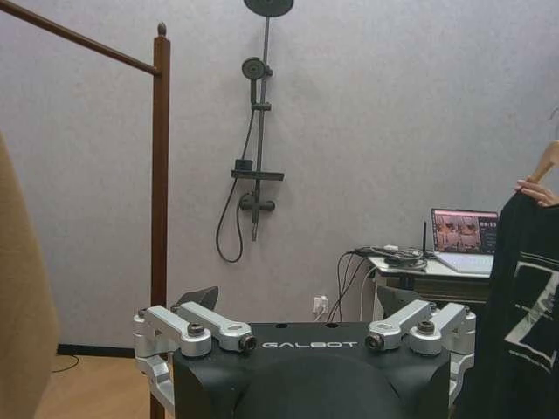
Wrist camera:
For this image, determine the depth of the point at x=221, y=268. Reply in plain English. The range from the camera to the point at x=221, y=268 is 1.97m.
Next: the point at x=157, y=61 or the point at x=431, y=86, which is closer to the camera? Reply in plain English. Between the point at x=157, y=61 and the point at x=431, y=86, the lens is nearest to the point at x=157, y=61.
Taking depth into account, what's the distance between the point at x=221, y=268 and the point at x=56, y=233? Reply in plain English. The real-world distance between the point at x=221, y=268 and the point at x=56, y=233 is approximately 0.97m.
